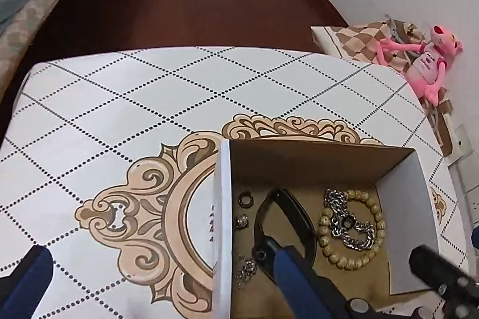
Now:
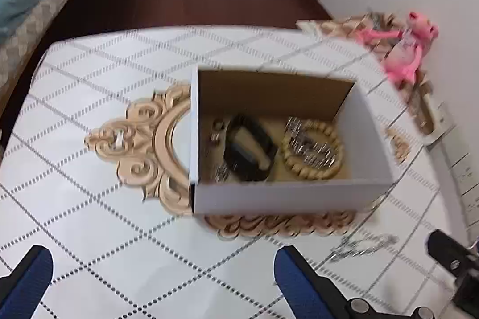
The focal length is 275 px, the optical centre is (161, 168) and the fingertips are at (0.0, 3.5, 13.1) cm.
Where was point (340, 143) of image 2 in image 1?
[383, 217]
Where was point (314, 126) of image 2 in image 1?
[355, 197]
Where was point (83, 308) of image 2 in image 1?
out of view
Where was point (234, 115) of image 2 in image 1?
[267, 191]
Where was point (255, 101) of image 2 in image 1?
[291, 170]
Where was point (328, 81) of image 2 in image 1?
[385, 149]
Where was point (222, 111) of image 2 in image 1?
[251, 182]
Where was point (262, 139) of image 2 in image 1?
[300, 224]
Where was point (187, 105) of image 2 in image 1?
[207, 171]
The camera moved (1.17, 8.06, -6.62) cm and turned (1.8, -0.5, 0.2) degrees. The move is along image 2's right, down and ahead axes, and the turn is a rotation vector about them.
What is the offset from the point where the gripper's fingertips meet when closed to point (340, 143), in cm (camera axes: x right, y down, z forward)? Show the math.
Same point in image 1: (383, 217)
Lens distortion: too large to triangulate
Depth by eye ≈ 26.1 cm
Right of the camera ≈ 20.2 cm
Down from the camera ≈ -2.9 cm
Offset = (right, down, depth) - fingertips = (20.2, -2.9, 26.1) - (0.0, 3.5, 13.1) = (20.2, -6.4, 13.0) cm
Between the fingers? no
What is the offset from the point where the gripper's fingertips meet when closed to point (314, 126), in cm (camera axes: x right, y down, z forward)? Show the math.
Same point in image 1: (355, 197)
Lens distortion: too large to triangulate
Depth by eye ≈ 27.3 cm
Right of the camera ≈ 17.3 cm
Down from the camera ≈ -4.7 cm
Offset = (right, down, depth) - fingertips = (17.3, -4.7, 27.3) - (0.0, 3.5, 13.1) = (17.3, -8.2, 14.2) cm
Between the fingers? no
